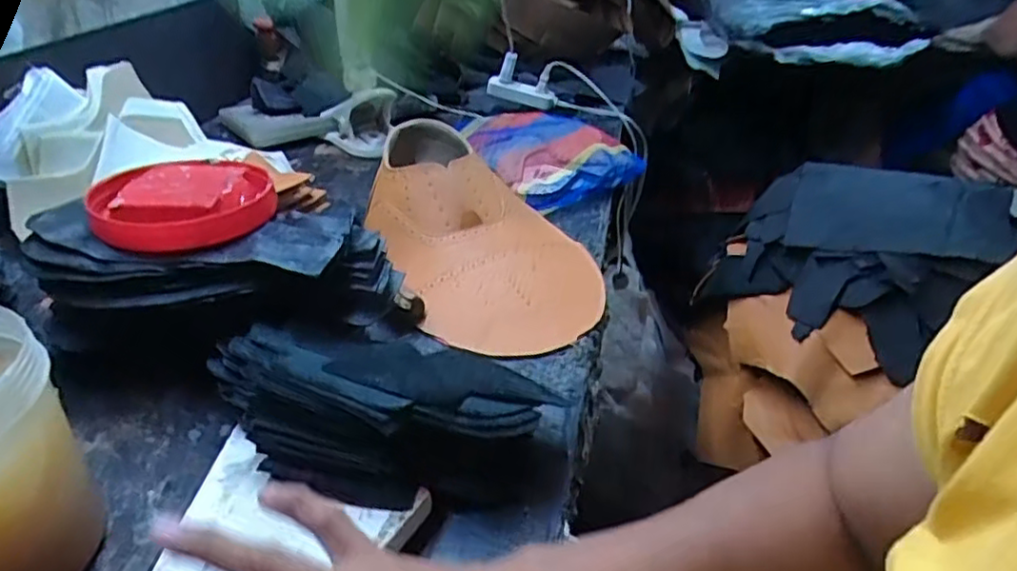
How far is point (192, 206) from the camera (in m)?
0.45
